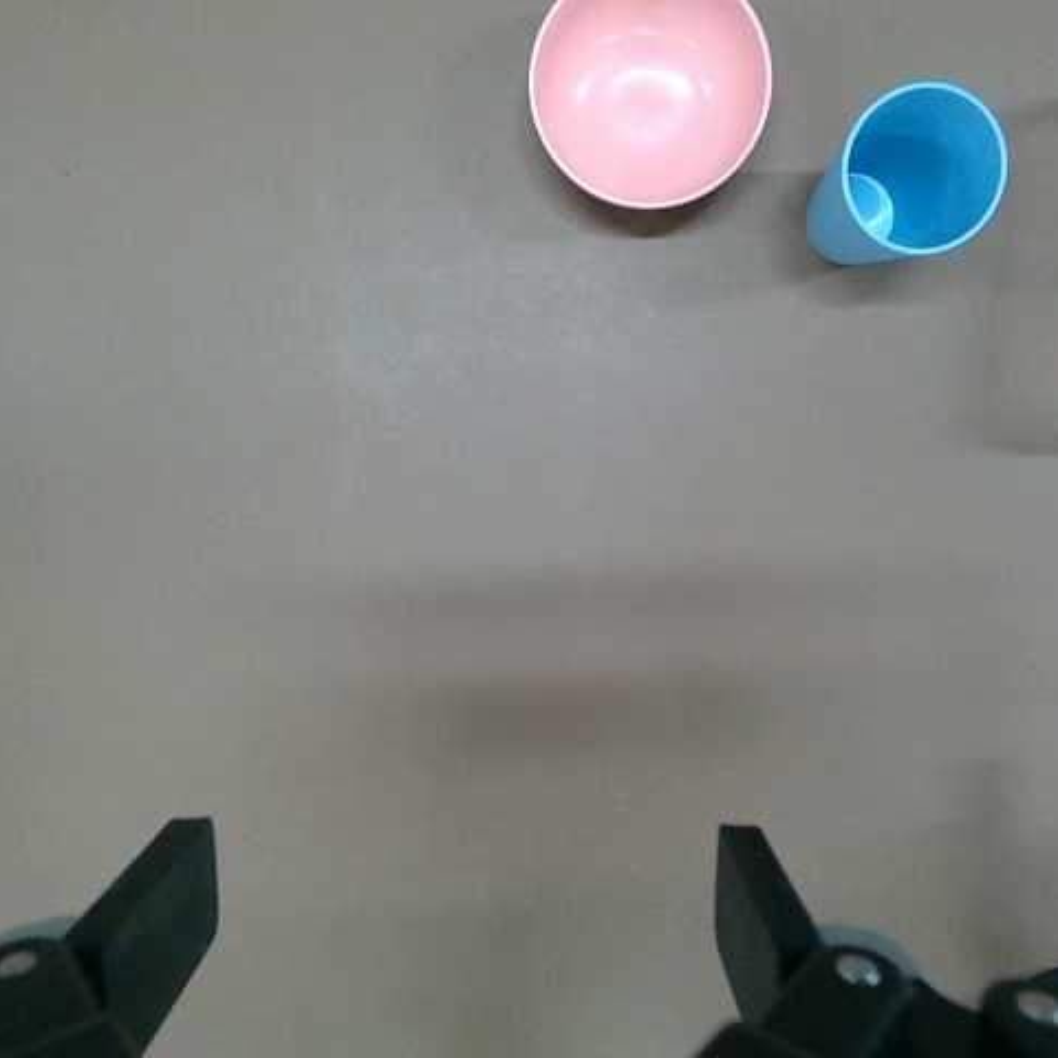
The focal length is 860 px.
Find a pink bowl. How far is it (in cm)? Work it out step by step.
Position in the image: (651, 93)
Endpoints: (530, 105), (768, 105)
Apparent size = 768 - 530 = 238 px
Real size ~ 13.4 cm
Depth = focal length * real size / apparent size = 860 * 13.4 / 238 = 48.4 cm
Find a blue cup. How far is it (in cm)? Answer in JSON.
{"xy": [915, 175], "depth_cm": 49.3}
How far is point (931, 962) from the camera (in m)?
0.591
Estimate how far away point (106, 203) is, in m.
0.535
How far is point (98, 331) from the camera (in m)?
0.545
